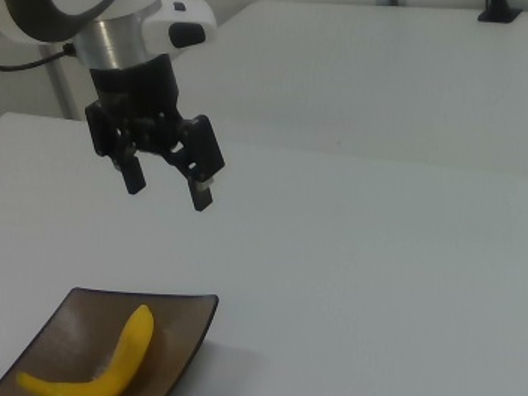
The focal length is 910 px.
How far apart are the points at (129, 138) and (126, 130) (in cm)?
0.8
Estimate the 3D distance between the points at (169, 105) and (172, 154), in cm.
5.0
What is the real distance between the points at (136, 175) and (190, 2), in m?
0.208
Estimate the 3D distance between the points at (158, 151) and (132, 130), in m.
0.035
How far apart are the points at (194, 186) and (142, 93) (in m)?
0.111
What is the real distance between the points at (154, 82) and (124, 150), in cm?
10.2
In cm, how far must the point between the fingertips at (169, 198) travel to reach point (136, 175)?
4.7
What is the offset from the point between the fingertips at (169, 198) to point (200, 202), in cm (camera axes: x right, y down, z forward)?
4.0, 0.5, -3.3
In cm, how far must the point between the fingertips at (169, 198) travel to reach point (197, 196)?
5.3
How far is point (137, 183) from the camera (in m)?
0.972
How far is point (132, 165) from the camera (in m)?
0.959
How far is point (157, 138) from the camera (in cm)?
88.8
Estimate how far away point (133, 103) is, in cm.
85.2
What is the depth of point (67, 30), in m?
0.734
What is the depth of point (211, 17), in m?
0.846
